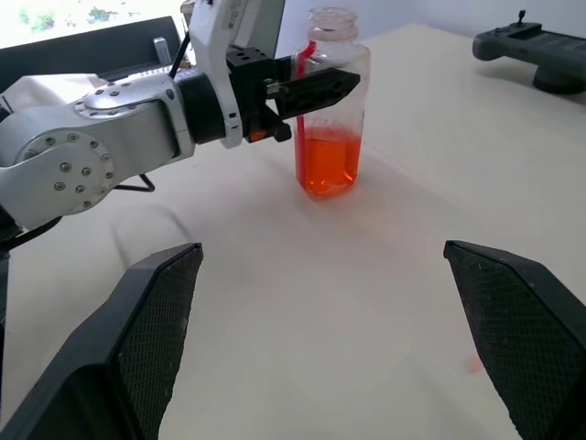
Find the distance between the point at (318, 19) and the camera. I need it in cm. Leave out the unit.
25.9

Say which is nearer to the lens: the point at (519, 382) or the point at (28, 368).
point at (519, 382)

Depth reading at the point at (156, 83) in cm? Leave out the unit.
24.1

